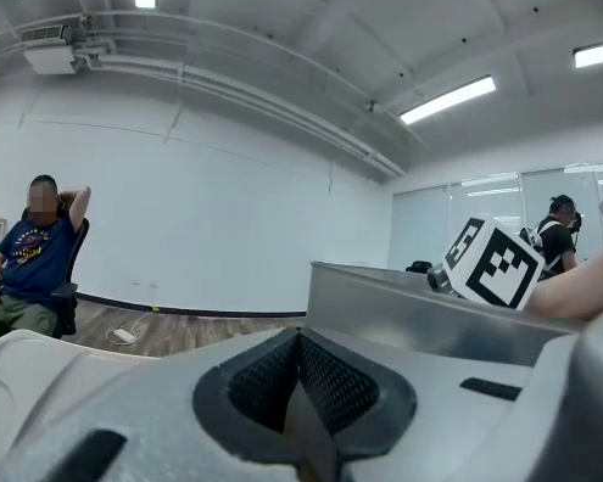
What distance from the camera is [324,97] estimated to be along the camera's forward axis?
2441mm

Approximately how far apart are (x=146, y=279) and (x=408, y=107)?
447.7 centimetres

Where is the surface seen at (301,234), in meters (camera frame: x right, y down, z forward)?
(0.000, -0.097, 2.635)

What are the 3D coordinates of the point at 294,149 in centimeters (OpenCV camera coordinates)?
(-10.4, -139.1, 258.5)

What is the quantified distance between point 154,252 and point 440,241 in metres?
3.85

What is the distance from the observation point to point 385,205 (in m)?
3.41

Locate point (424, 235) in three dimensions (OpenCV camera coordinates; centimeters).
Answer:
(199.5, -8.6, 266.9)

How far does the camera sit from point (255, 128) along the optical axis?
2.28 m

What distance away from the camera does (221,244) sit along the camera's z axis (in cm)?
210.6

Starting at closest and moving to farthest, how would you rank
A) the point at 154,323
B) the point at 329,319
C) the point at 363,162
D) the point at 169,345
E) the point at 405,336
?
1. the point at 405,336
2. the point at 329,319
3. the point at 169,345
4. the point at 154,323
5. the point at 363,162

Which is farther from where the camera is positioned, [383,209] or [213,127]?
[383,209]

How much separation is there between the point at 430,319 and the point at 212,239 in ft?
7.48

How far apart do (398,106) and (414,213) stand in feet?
6.01

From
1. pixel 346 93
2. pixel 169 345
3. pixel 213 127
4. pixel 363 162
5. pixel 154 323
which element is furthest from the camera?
pixel 363 162

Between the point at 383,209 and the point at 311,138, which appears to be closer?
the point at 311,138

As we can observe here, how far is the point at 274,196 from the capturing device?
243.2cm

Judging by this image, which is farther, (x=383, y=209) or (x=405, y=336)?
(x=383, y=209)

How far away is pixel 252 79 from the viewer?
80.60 inches

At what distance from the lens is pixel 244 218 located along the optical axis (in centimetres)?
223.7

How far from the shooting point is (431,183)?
2621 mm

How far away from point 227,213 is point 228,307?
119.1 cm

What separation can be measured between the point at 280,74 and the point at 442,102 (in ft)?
7.07

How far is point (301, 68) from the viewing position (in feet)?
6.73
